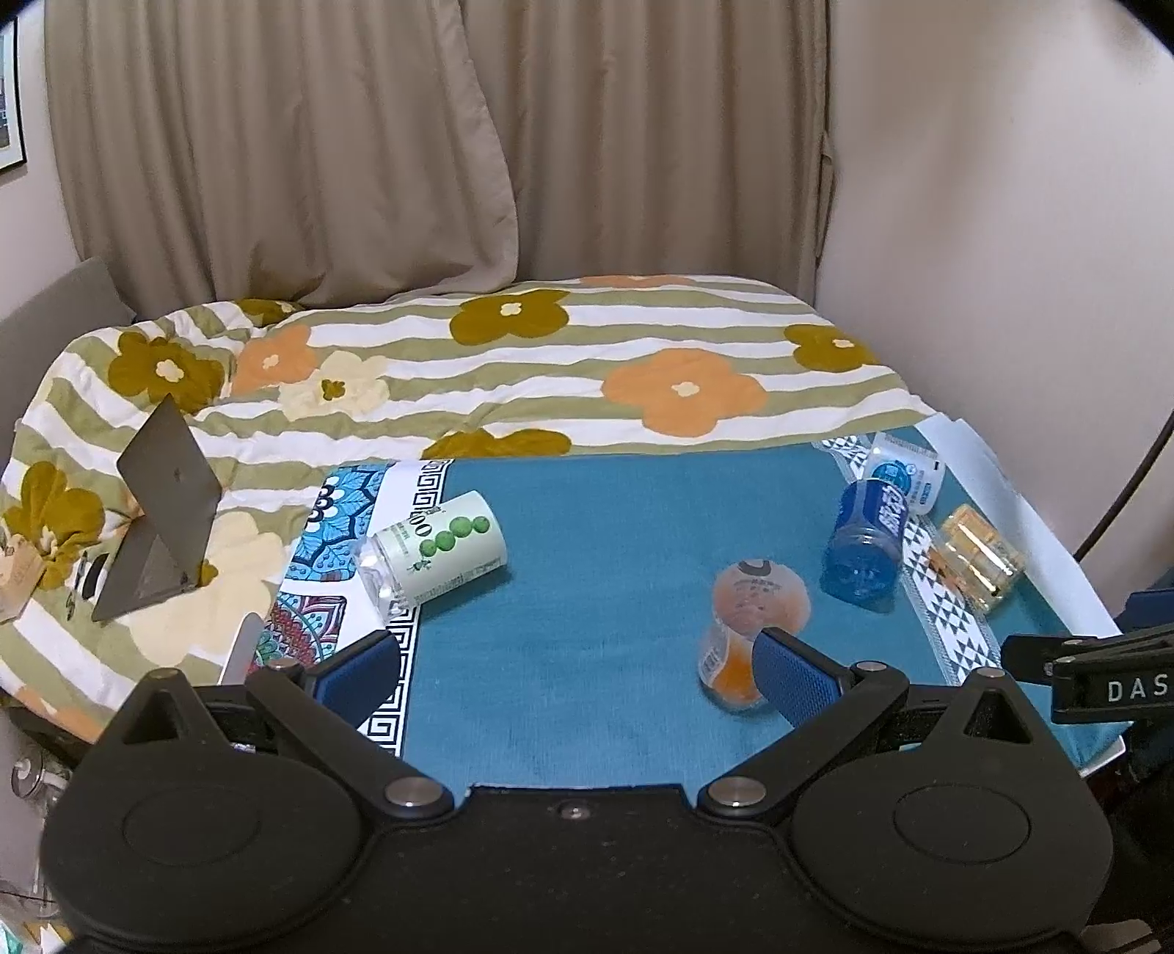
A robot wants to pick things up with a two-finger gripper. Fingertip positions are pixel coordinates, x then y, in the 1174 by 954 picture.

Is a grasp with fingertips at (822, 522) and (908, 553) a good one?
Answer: Yes

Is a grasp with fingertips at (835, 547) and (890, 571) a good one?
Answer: No

